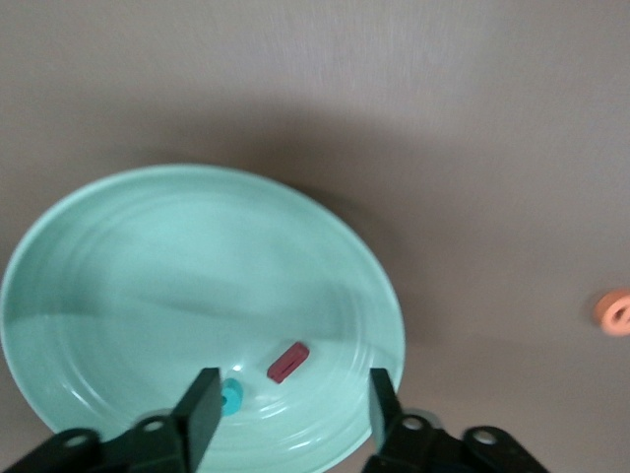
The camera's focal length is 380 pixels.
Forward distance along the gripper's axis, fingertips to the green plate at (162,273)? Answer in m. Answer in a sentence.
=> The approach depth from the fingertips to the green plate at (162,273) is about 0.036 m.
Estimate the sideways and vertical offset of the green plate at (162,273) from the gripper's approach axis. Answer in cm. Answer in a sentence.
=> The gripper should go 7.0 cm to the left and 4.2 cm up.
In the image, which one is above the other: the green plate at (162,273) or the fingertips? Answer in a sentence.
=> The green plate at (162,273) appears above the fingertips in the image.
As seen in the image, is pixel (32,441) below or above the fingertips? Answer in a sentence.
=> Pixel (32,441) appears below the fingertips in the image.
